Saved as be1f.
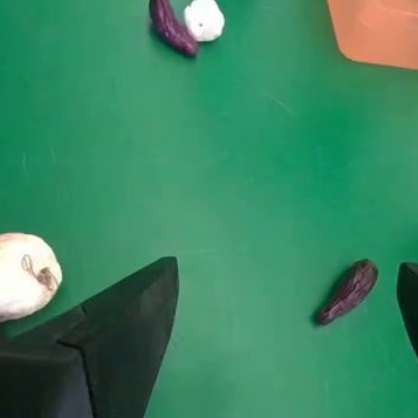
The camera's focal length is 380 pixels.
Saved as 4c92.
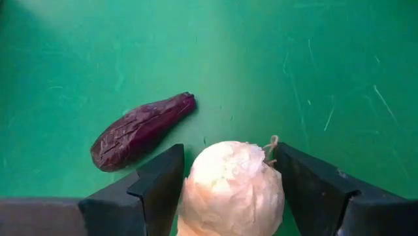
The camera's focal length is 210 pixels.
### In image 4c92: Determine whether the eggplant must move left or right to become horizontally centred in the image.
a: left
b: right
b

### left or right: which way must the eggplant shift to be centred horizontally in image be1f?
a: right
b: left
b

